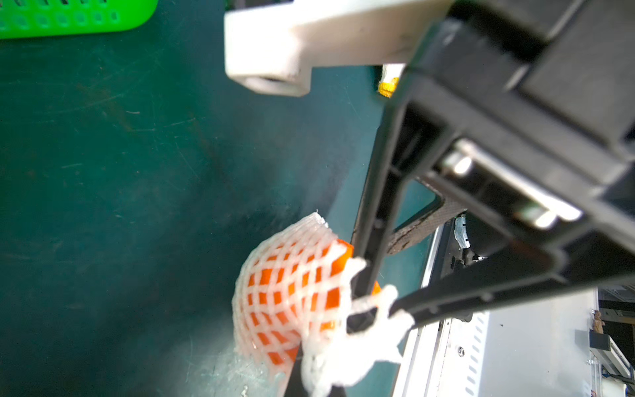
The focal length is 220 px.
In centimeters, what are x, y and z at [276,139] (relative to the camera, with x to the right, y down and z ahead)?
(-2.9, -5.1, 17.0)

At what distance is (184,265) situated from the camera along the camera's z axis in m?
0.13

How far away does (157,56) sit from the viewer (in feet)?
0.45

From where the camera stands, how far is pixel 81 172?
11.4 cm

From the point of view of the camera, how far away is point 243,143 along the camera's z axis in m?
0.16

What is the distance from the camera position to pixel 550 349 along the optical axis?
350mm

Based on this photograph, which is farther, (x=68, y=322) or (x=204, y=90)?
(x=204, y=90)

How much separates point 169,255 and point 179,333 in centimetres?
4.1

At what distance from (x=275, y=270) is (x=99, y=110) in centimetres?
12.7

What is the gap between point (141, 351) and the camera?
11.6cm

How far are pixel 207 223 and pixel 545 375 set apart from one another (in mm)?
506

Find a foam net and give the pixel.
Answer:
(291, 291)

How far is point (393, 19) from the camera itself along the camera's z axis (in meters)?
0.06

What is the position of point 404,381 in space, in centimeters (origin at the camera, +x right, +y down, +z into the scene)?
(8.1, 14.2, 19.8)

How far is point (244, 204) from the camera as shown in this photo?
152 millimetres

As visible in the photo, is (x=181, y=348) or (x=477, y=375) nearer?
(x=181, y=348)

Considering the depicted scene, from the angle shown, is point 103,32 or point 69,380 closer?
point 69,380
